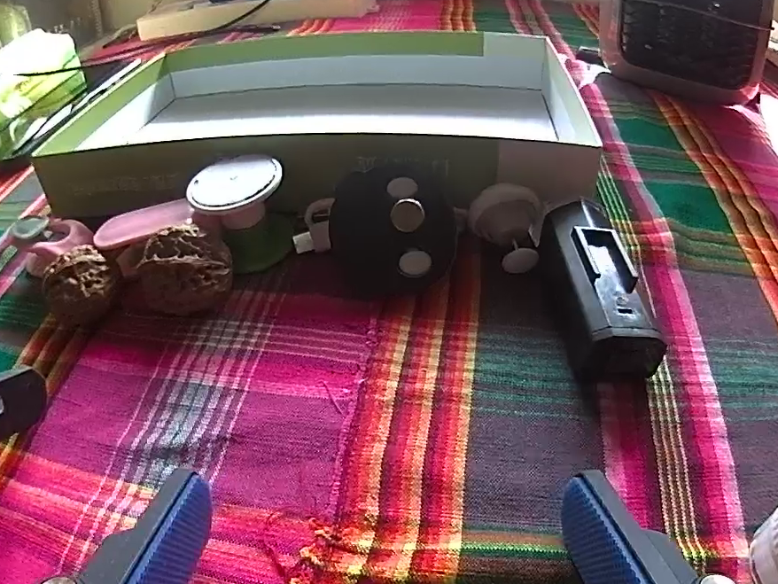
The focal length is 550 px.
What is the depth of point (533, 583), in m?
0.105
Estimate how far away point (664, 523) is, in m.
0.115
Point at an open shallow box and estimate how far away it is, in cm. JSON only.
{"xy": [315, 175], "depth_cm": 19.5}
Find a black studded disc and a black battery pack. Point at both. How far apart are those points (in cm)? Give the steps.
Black studded disc: at (395, 242), depth ≈ 17.2 cm
Black battery pack: at (603, 291), depth ≈ 14.3 cm
Offset in the image plane ≈ 6.0 cm
Depth offset = 17.2 − 14.3 = 2.9 cm
Straight-line distance = √(offset in the image plane² + depth offset²) = √(6.0² + 2.9²) = 6.7 cm
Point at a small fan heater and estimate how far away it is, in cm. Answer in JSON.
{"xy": [688, 7], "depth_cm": 25.0}
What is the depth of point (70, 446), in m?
0.139
